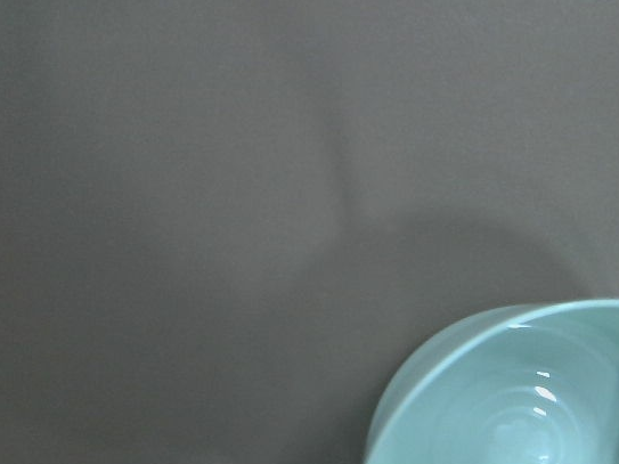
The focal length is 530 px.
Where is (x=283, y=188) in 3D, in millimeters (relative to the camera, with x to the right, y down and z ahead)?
(-8, -14, 169)

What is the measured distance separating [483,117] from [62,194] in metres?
0.14

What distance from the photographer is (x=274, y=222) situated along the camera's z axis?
0.17 meters

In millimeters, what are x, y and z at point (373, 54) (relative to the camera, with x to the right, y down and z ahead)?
(20, -56, 167)

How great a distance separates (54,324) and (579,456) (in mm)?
182

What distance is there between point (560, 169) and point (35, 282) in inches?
6.78

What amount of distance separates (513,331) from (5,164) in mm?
171

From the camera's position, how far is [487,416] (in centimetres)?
17.9

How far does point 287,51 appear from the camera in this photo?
166mm

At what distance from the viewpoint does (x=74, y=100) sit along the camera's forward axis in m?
0.16

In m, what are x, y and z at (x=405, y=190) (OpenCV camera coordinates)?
(0.031, -0.013, 0.170)

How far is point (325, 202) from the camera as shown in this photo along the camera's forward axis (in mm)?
170

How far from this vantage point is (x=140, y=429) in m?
0.17

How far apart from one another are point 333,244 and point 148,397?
7.7 centimetres

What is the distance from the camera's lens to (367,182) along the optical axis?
0.17 m

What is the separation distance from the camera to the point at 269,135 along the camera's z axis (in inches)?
6.60

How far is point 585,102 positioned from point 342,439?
137 millimetres

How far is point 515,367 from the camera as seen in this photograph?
17.8 centimetres
